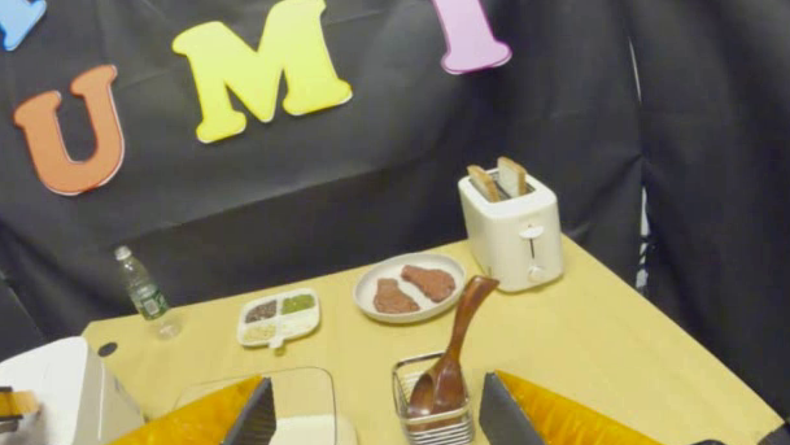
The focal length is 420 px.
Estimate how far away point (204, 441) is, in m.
0.094
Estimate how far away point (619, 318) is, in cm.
51.6
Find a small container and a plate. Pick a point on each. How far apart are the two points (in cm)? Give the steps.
Small container: pixel (284, 321), depth ≈ 73.1 cm
Plate: pixel (428, 260), depth ≈ 79.9 cm
Difference in the image plane ≈ 29.6 cm
Depth difference = 79.9 - 73.1 = 6.8 cm
Distance = sqrt(difference in the image plane^2 + depth difference^2) = sqrt(29.6^2 + 6.8^2) = 30.4 cm
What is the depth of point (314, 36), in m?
0.853
